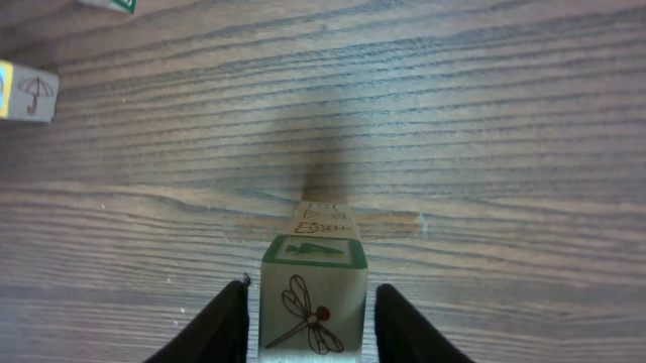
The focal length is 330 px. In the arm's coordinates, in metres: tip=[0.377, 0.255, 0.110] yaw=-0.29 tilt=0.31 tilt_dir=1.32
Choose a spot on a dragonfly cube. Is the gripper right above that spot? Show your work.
Dragonfly cube: pixel (315, 265)
Going straight down, the gripper lands at: (319, 300)
Offset right in the picture ≈ -0.001 m
Offset up in the picture ≈ 0.013 m
Picture right, in the arm's axes = (cos(yaw), sin(yaw)) = (cos(-0.29), sin(-0.29)) = (0.958, -0.286)
Picture up, in the arm's axes = (-sin(yaw), cos(yaw)) = (0.286, 0.958)
Move = offset right × picture right + offset up × picture up = -0.001 × (0.958, -0.286) + 0.013 × (0.286, 0.958) = (0.003, 0.013) m
Goal = tip + move = (0.377, 0.255) + (0.003, 0.013) = (0.380, 0.268) m
Length of the move = √(0.003² + 0.013²) = 0.013 m
Lined up (within 0.02 m)? 0.013 < 0.02, so yes
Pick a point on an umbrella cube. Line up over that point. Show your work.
Umbrella cube: pixel (27, 84)
Going straight down, the gripper lands at: (319, 300)
Offset right in the picture ≈ -0.170 m
Offset up in the picture ≈ 0.079 m
Picture right, in the arm's axes = (cos(yaw), sin(yaw)) = (cos(-0.29), sin(-0.29)) = (0.958, -0.286)
Picture up, in the arm's axes = (-sin(yaw), cos(yaw)) = (0.286, 0.958)
Move = offset right × picture right + offset up × picture up = -0.170 × (0.958, -0.286) + 0.079 × (0.286, 0.958) = (-0.140, 0.124) m
Goal = tip + move = (0.377, 0.255) + (-0.140, 0.124) = (0.237, 0.379) m
Length of the move = √((-0.140)² + 0.124²) = 0.187 m
Already lined up (within 0.02 m)? 0.187 ≥ 0.02, so no
